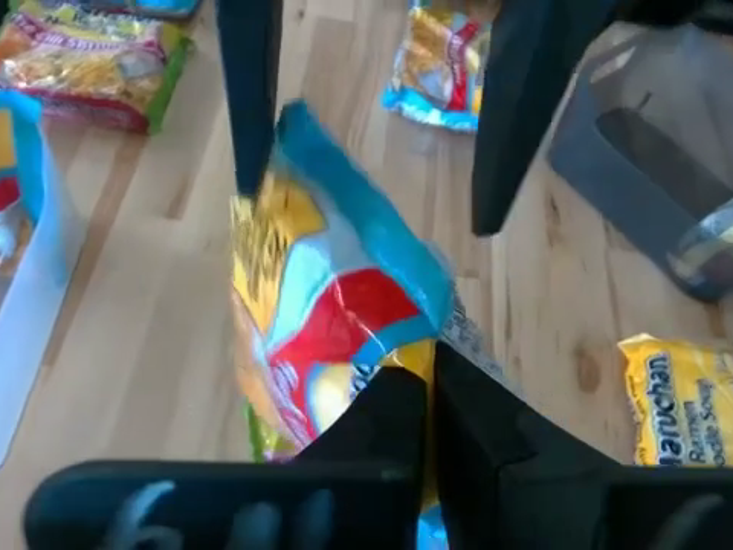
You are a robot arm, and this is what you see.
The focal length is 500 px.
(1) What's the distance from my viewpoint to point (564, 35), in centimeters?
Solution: approx. 10.7 cm
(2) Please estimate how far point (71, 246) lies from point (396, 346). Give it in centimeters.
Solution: approx. 29.0 cm
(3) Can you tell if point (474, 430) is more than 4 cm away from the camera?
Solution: yes
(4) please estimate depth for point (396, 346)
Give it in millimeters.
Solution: approx. 95 mm
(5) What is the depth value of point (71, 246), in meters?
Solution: approx. 0.313 m
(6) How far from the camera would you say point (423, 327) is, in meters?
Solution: approx. 0.098 m
